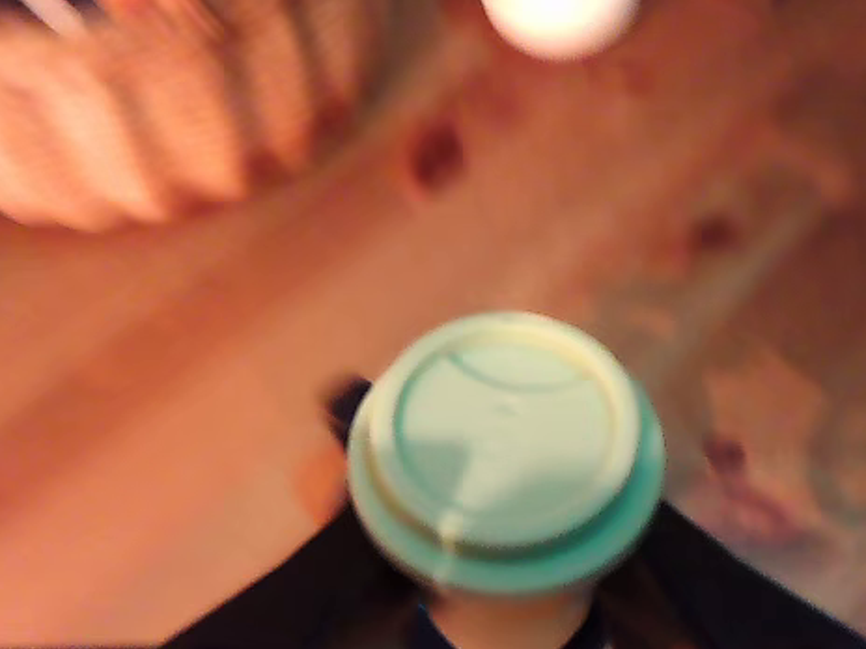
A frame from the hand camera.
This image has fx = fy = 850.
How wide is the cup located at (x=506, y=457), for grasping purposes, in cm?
around 3.1 cm
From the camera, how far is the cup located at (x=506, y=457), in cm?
around 8.7 cm
